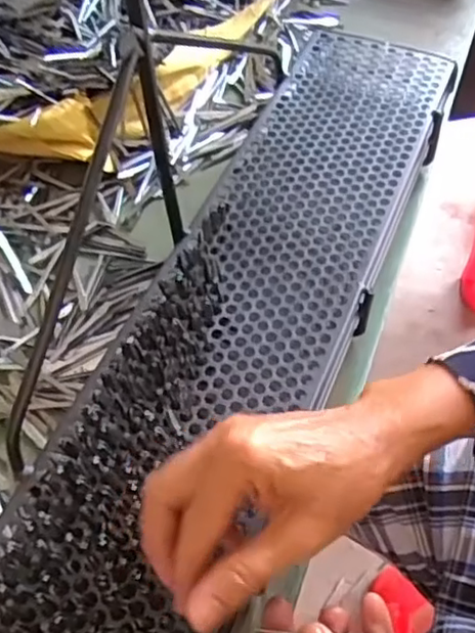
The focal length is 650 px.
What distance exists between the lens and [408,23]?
798mm

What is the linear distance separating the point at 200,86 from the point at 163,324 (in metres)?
0.375

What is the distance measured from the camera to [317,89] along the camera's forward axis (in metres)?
0.610

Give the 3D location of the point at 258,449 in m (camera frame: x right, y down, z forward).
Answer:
(0.010, 0.059, 0.286)

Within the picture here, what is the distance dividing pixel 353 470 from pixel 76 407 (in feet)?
0.657

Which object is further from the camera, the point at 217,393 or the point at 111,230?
the point at 111,230

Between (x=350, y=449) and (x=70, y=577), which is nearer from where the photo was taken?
(x=350, y=449)

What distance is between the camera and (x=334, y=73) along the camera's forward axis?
627mm

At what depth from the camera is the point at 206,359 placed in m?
0.436

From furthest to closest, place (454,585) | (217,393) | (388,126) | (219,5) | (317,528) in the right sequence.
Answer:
(219,5)
(388,126)
(454,585)
(217,393)
(317,528)

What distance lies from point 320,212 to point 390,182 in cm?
6.7

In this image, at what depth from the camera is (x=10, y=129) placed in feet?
1.998

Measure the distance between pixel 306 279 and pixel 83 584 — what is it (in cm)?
24.8

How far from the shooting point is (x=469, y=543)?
46.7 centimetres

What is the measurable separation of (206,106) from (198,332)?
1.125ft

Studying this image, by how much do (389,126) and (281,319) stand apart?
23.1 cm

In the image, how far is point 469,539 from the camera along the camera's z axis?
0.466 metres

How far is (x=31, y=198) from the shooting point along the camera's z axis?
63.3cm

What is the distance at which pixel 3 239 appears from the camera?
59.5 centimetres

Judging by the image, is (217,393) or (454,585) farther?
(454,585)

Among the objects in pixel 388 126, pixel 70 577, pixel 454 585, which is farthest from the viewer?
pixel 388 126

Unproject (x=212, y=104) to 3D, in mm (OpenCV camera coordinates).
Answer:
(-23, -223, 705)

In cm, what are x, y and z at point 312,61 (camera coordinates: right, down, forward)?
(7.6, -24.8, 64.1)
